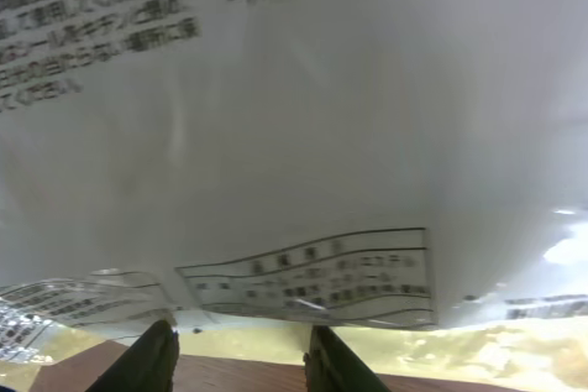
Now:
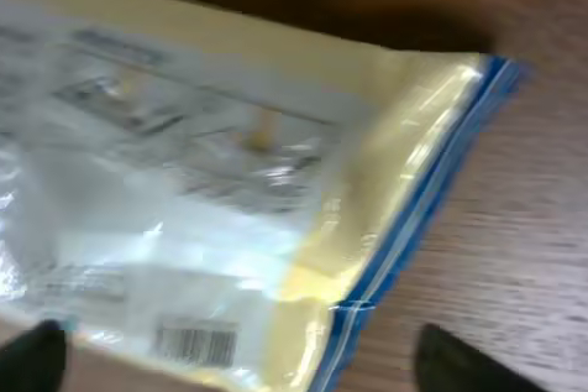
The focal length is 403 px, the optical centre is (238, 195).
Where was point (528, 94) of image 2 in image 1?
out of view
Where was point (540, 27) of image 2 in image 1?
out of view
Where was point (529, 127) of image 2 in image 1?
out of view
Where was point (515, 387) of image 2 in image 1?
on the gripper
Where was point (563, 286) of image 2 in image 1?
out of view
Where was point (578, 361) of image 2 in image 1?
out of view
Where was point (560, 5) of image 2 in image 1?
out of view
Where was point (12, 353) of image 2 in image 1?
on the gripper
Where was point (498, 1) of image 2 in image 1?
out of view
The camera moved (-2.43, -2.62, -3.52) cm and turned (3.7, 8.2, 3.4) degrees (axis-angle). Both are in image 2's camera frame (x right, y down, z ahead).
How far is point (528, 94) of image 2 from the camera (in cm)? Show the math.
In image 1: out of view, so can't triangulate
Depth ≈ 9.3 cm
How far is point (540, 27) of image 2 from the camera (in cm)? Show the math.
In image 1: out of view, so can't triangulate
Depth ≈ 8.7 cm
